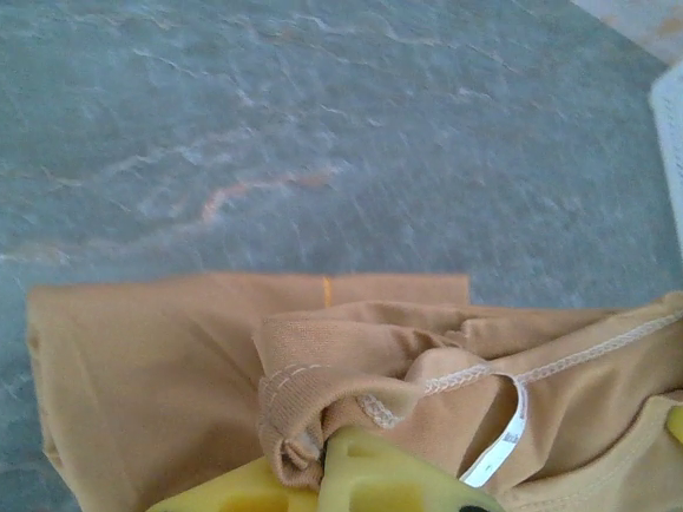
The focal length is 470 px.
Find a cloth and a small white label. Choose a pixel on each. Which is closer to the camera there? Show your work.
Cloth: pixel (171, 380), depth: about 18.9 cm
Small white label: pixel (499, 451), depth: about 14.0 cm
Comparison: 14.0 < 18.9
Closer to the camera: small white label
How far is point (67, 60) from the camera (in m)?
0.206
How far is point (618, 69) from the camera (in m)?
0.470
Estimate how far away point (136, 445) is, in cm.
17.8
